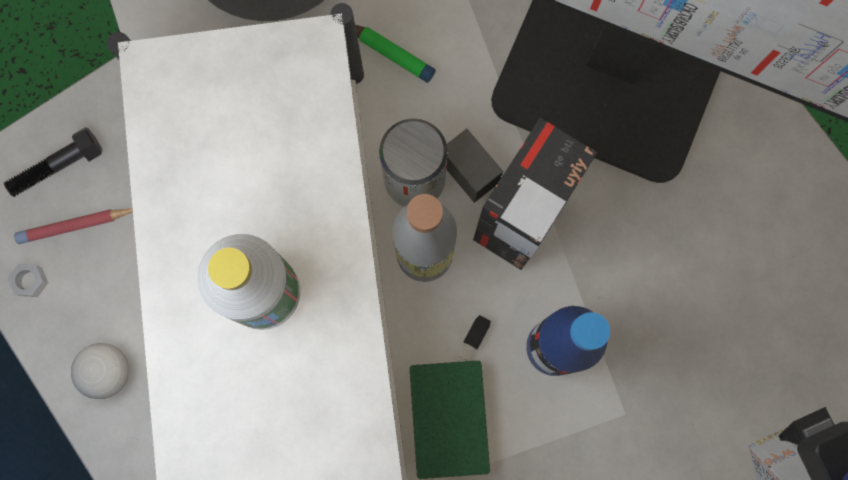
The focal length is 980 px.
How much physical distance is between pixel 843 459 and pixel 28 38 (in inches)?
63.98

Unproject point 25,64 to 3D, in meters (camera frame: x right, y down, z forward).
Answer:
(-0.745, -0.328, 1.828)

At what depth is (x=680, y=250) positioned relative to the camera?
3.423 ft

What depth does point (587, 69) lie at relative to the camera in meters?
1.066

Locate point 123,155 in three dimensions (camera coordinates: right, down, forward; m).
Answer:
(-0.326, -0.092, 1.061)

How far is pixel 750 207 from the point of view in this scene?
1.051m

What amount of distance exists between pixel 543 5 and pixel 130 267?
53.1 cm

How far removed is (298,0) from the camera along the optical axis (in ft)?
3.528

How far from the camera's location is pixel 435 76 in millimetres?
1075

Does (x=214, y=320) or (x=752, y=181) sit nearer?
(x=214, y=320)

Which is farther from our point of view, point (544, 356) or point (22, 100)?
point (22, 100)

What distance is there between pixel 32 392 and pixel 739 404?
1137 mm

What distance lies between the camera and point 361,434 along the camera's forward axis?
33.19 inches

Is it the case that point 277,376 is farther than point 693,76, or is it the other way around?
point 693,76

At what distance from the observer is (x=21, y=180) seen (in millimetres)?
1033

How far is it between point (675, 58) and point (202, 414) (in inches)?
24.54

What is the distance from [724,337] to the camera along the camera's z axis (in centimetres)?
102.8

